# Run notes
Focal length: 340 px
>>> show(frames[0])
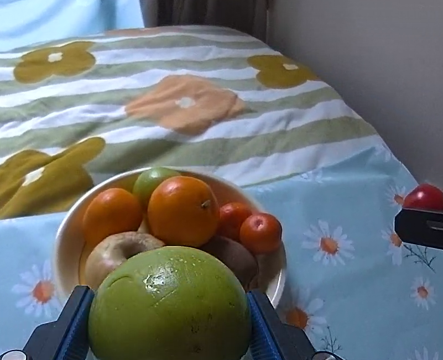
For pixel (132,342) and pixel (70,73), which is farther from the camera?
Pixel (70,73)

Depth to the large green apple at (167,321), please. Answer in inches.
3.4 in

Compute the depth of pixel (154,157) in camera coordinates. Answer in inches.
26.5 in

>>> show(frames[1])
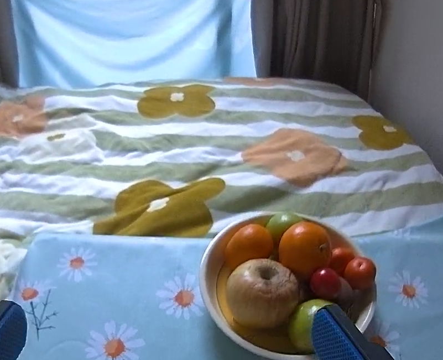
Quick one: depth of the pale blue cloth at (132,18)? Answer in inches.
54.4 in

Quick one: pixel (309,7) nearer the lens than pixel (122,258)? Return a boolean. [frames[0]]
False

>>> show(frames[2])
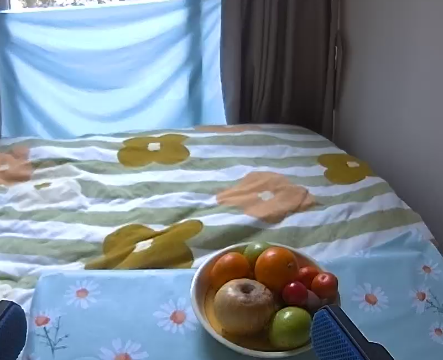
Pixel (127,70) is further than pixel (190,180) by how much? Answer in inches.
17.9 in

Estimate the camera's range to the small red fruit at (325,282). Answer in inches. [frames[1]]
12.3 in

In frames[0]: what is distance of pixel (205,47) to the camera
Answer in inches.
43.0 in

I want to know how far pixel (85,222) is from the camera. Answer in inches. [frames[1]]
28.0 in

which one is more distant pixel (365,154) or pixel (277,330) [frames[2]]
Pixel (365,154)

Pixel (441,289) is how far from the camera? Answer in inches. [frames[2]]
18.5 in

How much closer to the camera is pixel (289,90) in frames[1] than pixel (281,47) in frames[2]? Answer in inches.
10.2 in

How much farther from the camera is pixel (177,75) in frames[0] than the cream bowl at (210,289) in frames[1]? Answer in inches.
22.4 in

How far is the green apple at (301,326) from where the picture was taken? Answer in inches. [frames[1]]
11.3 in

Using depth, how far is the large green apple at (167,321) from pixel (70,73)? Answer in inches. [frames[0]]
37.5 in

